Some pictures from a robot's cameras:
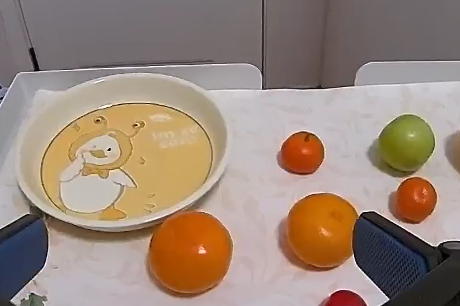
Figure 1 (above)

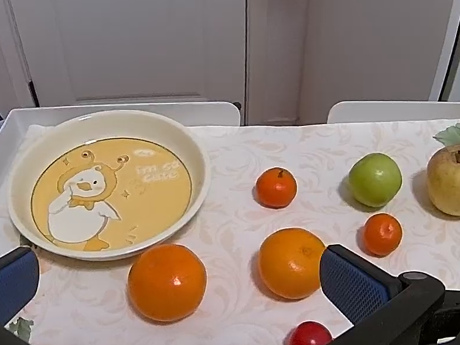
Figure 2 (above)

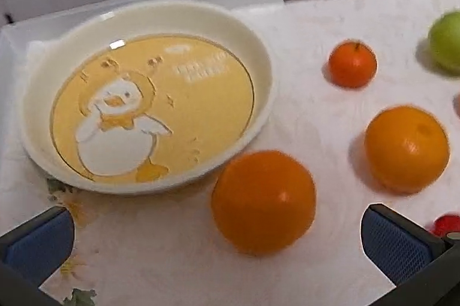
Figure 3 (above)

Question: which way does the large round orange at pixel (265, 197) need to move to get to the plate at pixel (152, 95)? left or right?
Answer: left

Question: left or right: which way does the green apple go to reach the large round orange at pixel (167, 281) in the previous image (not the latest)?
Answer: left

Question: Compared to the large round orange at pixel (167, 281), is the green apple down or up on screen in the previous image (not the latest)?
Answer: up

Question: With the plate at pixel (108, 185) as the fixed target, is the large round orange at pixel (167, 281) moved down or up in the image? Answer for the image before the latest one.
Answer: up

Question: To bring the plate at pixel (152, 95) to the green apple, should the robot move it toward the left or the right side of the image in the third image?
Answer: right

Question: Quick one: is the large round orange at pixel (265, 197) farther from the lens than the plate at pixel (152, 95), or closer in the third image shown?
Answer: closer

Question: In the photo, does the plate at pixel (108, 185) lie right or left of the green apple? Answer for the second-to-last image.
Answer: left

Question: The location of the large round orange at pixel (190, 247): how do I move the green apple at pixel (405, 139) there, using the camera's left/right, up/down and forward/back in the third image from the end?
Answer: left by 18.7 centimetres / down by 6.9 centimetres / back by 7.3 centimetres

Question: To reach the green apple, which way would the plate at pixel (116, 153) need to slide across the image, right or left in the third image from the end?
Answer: right

